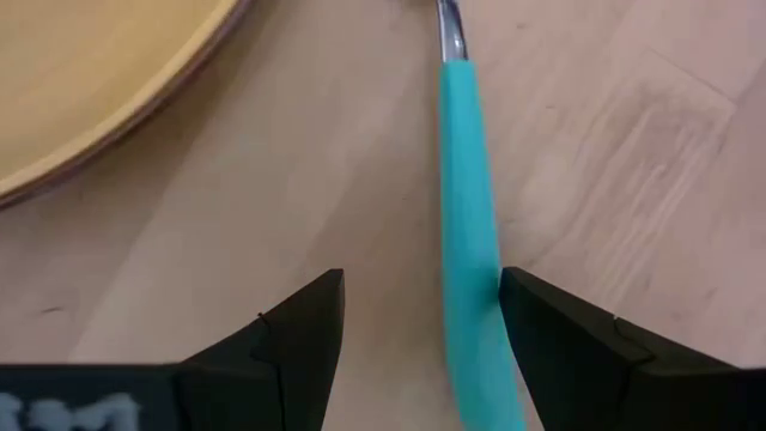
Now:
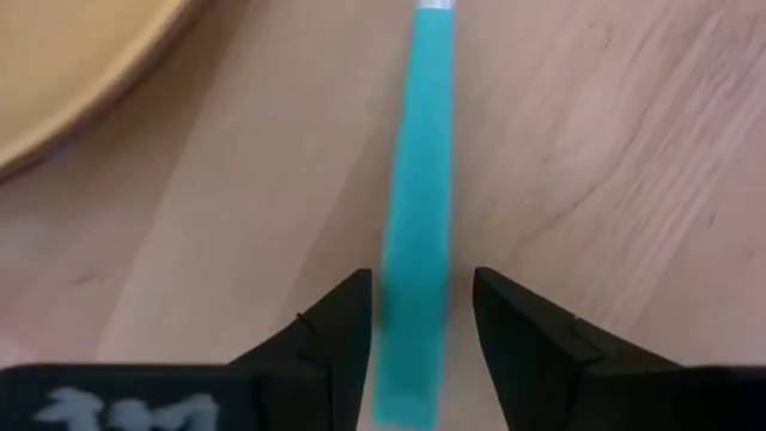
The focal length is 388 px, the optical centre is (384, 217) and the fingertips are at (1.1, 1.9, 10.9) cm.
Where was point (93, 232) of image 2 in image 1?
[67, 263]
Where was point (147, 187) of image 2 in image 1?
[128, 222]
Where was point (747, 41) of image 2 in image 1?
[677, 131]
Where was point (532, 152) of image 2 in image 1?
[495, 214]
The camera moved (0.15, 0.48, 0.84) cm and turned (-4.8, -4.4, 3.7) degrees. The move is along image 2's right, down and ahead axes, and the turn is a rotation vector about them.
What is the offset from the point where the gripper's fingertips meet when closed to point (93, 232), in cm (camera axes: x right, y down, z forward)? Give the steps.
Same point in image 1: (67, 263)
Lens distortion: small
Corrected for the turn = (67, 263) rotated by (4.8, 4.4, -3.7) degrees = (118, 247)
Parallax in x = 118 − 93 = 25 px
Pixels from centre = 118 − 384 = -266 px
Depth = (focal length × move right − pixels from centre × move ahead) ÷ parallax = (388 × 0.15 − (-266) × 0.84) ÷ 25 = (58.2 − (-223.44)) ÷ 25 = 281.64 ÷ 25 = 11.3 cm
Right of the camera = (x − centre x) × depth ÷ focal length = (93 − 384) × 11.3 ÷ 388 = -8.5 cm
Down from the camera = (y − centre y) × depth ÷ focal length = (232 − 217) × 11.3 ÷ 388 = 0.4 cm
Offset = (right, down, depth) − fingertips = (-8.5, 0.4, 11.3) − (1.1, 1.9, 10.9) = (-9.6, -1.5, 0.4) cm
Between the fingers? no
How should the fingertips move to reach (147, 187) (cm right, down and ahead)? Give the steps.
Same point in image 1: (128, 222)
Lens distortion: small
Corrected for the turn = (128, 222) rotated by (4.8, 4.4, -3.7) degrees = (168, 205)
Parallax in x = 168 − 147 = 21 px
Pixels from centre = 168 − 384 = -216 px
Depth = (focal length × move right − pixels from centre × move ahead) ÷ parallax = (388 × 0.15 − (-216) × 0.84) ÷ 21 = (58.2 − (-181.44)) ÷ 21 = 239.64 ÷ 21 = 11.4 cm
Right of the camera = (x − centre x) × depth ÷ focal length = (147 − 384) × 11.4 ÷ 388 = -7.0 cm
Down from the camera = (y − centre y) × depth ÷ focal length = (187 − 217) × 11.4 ÷ 388 = -0.9 cm
Offset = (right, down, depth) − fingertips = (-7.0, -0.9, 11.4) − (1.1, 1.9, 10.9) = (-8.1, -2.8, 0.5) cm
Between the fingers? no
